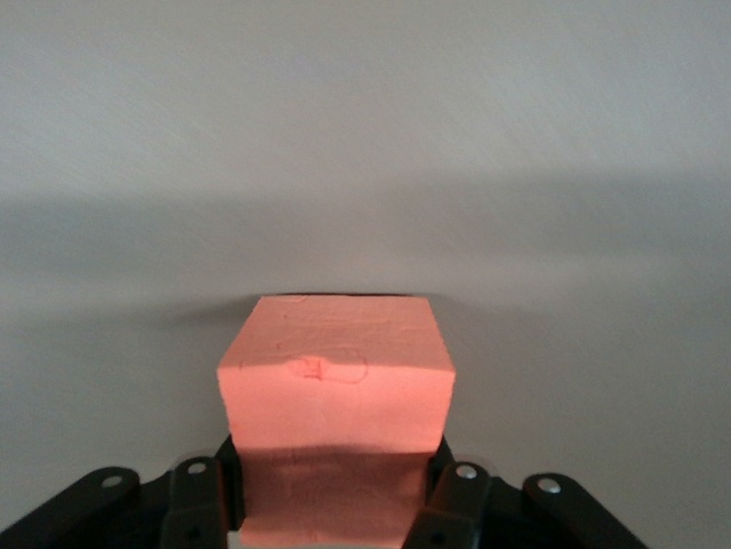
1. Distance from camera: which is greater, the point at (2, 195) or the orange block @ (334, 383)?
the point at (2, 195)
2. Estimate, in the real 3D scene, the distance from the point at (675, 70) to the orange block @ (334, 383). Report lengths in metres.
0.163 meters
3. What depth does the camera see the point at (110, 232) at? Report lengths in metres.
0.168 meters
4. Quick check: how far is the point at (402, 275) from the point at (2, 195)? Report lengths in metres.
0.153 meters
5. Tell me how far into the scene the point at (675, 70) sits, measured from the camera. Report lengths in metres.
0.158 meters
